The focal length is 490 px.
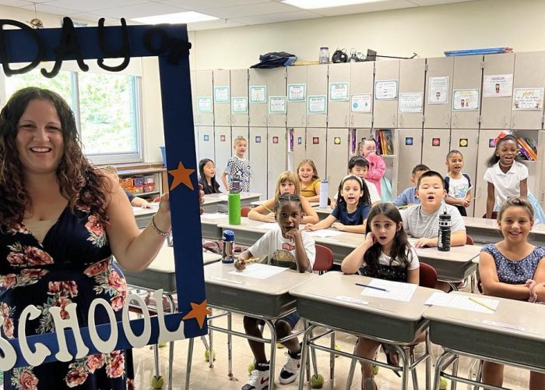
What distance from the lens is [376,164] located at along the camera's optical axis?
598cm

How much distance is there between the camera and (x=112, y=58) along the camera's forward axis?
1.05 meters

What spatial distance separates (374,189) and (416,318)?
276 centimetres

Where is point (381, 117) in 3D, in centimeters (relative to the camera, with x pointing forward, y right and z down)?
(627, 140, -99)

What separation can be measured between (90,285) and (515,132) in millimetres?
5563

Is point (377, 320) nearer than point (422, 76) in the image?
Yes

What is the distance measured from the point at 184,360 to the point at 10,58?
2.54 meters

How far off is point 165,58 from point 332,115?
5.75m

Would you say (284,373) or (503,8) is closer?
(284,373)

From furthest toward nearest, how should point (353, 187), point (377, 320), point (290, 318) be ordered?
point (353, 187), point (290, 318), point (377, 320)

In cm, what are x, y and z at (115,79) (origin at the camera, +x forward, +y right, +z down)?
(270, -87, -64)

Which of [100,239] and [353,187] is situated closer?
[100,239]

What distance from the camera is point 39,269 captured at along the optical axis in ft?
3.93

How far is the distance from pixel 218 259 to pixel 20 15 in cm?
525

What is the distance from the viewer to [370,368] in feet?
8.27

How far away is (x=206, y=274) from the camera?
2518 millimetres

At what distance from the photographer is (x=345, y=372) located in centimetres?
300

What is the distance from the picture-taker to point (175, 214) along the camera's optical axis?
1105mm

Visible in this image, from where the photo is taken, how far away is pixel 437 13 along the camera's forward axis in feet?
20.2

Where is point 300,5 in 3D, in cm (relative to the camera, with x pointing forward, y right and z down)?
(621, 36, -241)

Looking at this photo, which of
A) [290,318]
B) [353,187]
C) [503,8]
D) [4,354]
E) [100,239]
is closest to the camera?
[4,354]

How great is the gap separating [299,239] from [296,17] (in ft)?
16.9

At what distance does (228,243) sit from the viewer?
2.70 m
